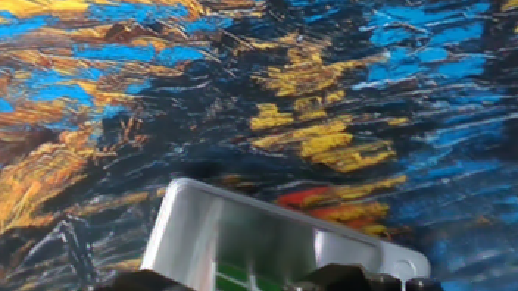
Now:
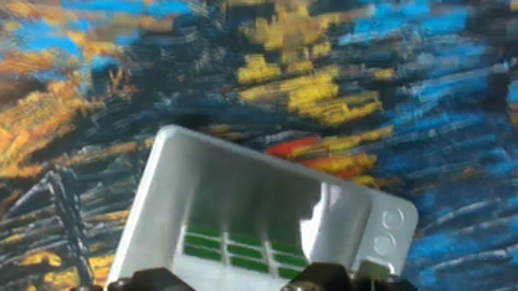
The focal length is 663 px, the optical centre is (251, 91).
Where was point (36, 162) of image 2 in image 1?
[48, 212]
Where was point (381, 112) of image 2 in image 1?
[395, 160]
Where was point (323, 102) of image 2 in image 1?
[336, 150]
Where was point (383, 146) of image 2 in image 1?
[396, 194]
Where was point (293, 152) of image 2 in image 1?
[305, 201]
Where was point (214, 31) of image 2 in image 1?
[226, 80]
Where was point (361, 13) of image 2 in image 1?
[375, 60]
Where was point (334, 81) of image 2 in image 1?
[348, 130]
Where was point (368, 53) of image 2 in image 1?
[383, 101]
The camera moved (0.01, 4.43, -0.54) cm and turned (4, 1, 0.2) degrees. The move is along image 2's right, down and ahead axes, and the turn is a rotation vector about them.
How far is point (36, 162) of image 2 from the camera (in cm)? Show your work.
In image 1: (48, 212)
Lens distortion: small
Without the rotation = (48, 212) rotated by (-4, -1, -0.2) degrees = (33, 262)
Shift in y = 262 - 162 = 100 px
Pixels from centre = 262 - 91 = 171 px
Depth = (focal length * move down - pixels from centre * move ahead) / shift = (663 * 4.43 - 171 * (-0.54)) / 100 = (2937.09 - (-92.34)) / 100 = 3029.43 / 100 = 30.3 cm
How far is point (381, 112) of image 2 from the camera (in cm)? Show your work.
In image 1: (395, 160)
Lens distortion: small
Without the rotation = (395, 160) rotated by (-4, -1, -0.2) degrees = (385, 206)
Shift in y = 206 - 112 = 94 px
Pixels from centre = 206 - 91 = 115 px
Depth = (focal length * move down - pixels from centre * move ahead) / shift = (663 * 4.43 - 115 * (-0.54)) / 94 = (2937.09 - (-62.1)) / 94 = 2999.19 / 94 = 31.9 cm
